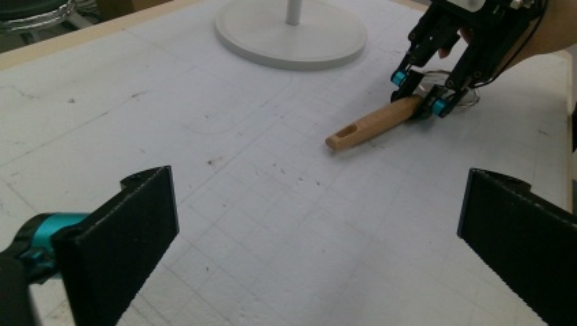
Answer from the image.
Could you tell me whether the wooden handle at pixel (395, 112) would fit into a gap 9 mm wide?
No.
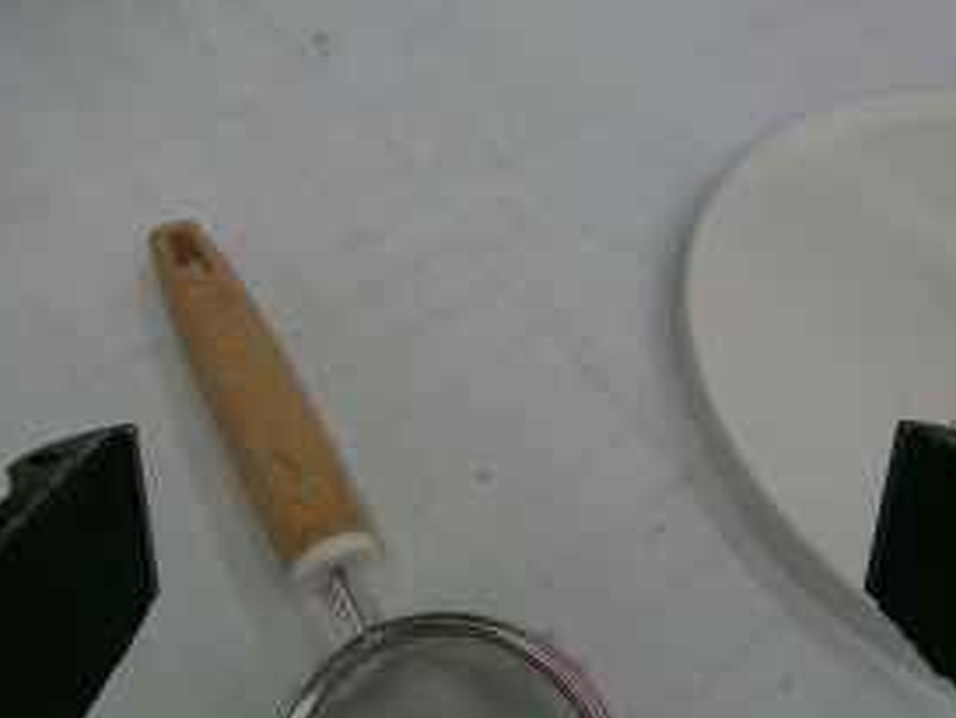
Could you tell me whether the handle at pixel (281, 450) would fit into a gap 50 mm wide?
Yes.
